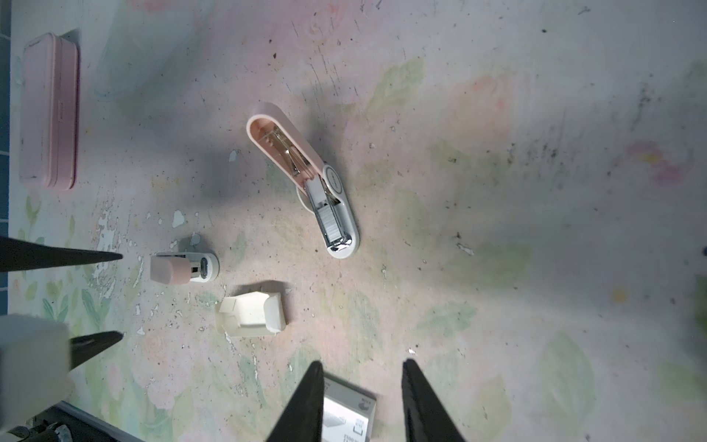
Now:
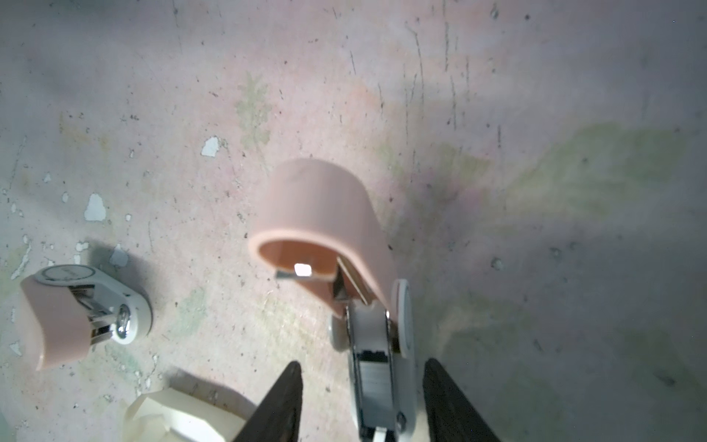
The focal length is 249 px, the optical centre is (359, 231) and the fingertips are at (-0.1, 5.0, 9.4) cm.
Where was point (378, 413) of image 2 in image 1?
[334, 233]
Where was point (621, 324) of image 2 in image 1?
[428, 145]
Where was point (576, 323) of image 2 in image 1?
[411, 155]
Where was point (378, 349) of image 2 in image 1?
[323, 198]
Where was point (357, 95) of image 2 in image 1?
[293, 100]
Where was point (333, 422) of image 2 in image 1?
[323, 267]
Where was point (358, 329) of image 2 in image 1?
[312, 193]
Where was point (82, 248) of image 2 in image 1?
[173, 245]
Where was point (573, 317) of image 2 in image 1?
[408, 152]
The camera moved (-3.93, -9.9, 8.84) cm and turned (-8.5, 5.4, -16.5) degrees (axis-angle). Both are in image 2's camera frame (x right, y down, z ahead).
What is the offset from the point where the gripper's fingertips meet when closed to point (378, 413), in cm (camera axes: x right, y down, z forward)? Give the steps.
In image 1: (334, 233)
Lens distortion: small
Without the rotation = (334, 233) rotated by (8.5, -5.4, 16.5) degrees = (316, 185)
Parallax in y = 185 − 413 = -228 px
Pixels from centre = 185 − 231 = -46 px
Depth = (focal length × move down − pixels from centre × move ahead) ÷ parallax = (249 × (-9.9) − (-46) × 8.84) ÷ (-228) = (-2465.1 − (-406.64)) ÷ (-228) = -2058.46 ÷ (-228) = 9.0 cm
Right of the camera ≈ 0.7 cm
Down from the camera ≈ 6.2 cm
From the fingertips = (right, down, depth) − fingertips = (0.7, 6.2, 9.0) − (-0.1, 5.0, 9.4) = (0.8, 1.2, -0.4) cm
Is that point where the fingertips would close? yes
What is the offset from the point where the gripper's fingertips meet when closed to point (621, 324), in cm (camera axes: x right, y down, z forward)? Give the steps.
In image 1: (428, 145)
Lens distortion: small, but non-square pixels can throw off triangulation
Depth by eye ≈ 8.5 cm
Right of the camera ≈ 9.0 cm
Down from the camera ≈ 3.0 cm
From the fingertips = (right, down, depth) − fingertips = (9.0, 3.0, 8.5) − (-0.1, 5.0, 9.4) = (9.1, -2.0, -0.9) cm
Is that point where the fingertips would close? no
